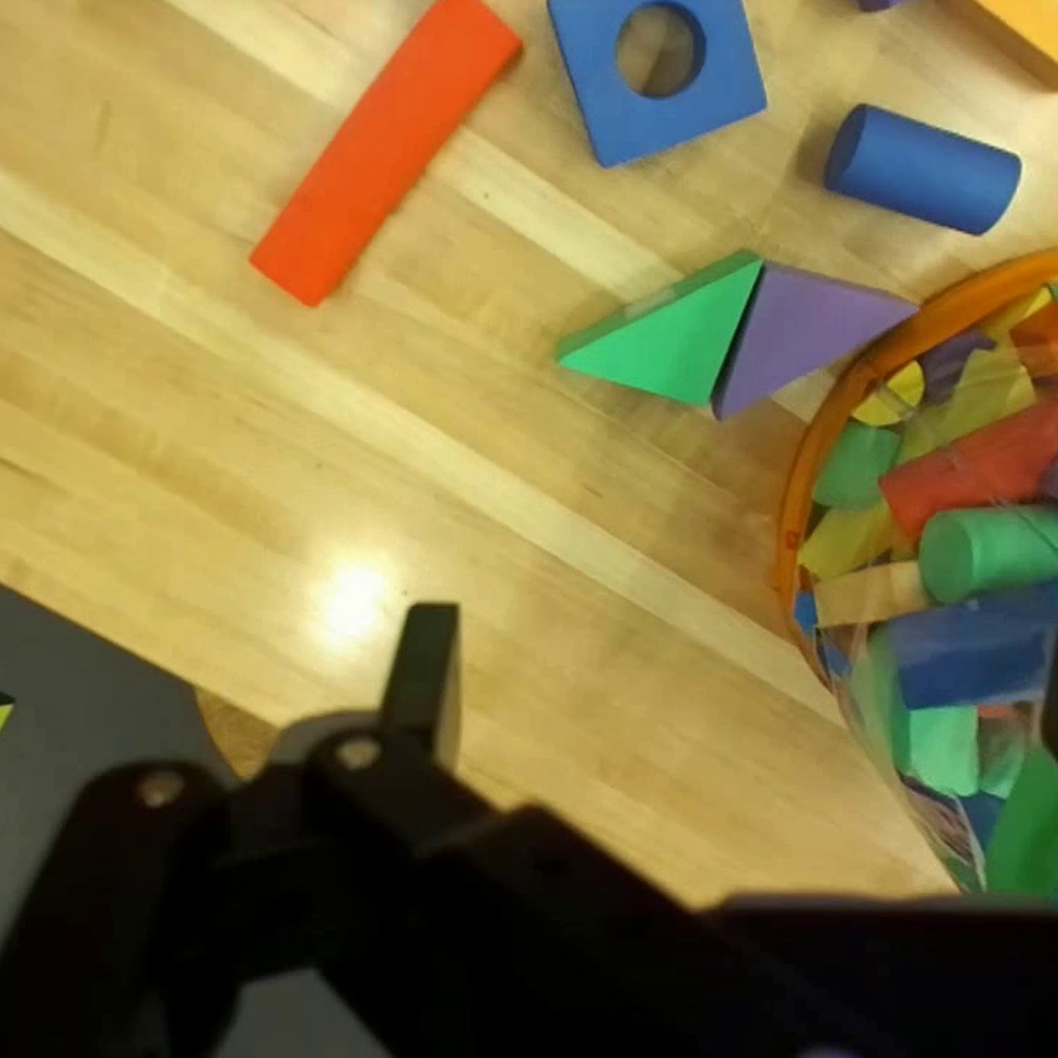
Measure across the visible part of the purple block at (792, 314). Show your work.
Real span ≈ 5.4 cm
Endpoints: (768, 265), (819, 368)
Span in the image = √((819 − 768)² + (368 − 265)²) = 115 px
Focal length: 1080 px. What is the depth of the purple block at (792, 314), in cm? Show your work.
Depth = focal length × real span / span in the image = 1080 × 5.4 / 115 = 50.7 cm
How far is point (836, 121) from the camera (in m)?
0.495
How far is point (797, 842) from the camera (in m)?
0.646
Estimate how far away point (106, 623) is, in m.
0.586
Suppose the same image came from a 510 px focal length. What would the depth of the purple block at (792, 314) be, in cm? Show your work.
Depth = focal length × real span / span in the image = 510 × 5.4 / 115 = 23.9 cm
